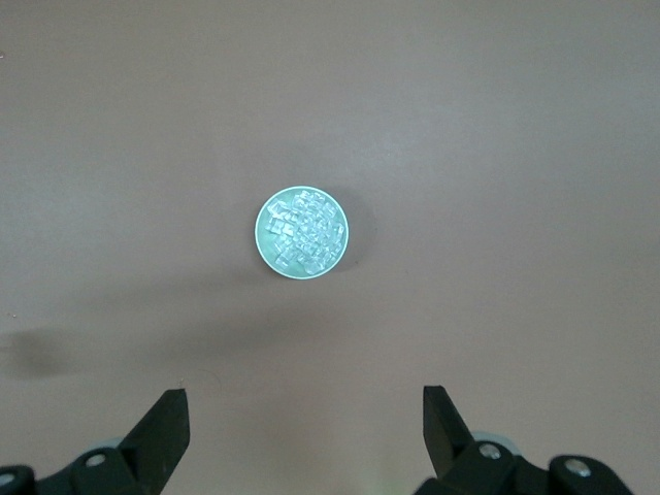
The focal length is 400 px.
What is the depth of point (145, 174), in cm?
61.3
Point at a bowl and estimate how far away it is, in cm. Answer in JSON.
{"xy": [302, 232], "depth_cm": 59.5}
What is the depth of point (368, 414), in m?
0.666
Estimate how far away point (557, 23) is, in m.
0.592
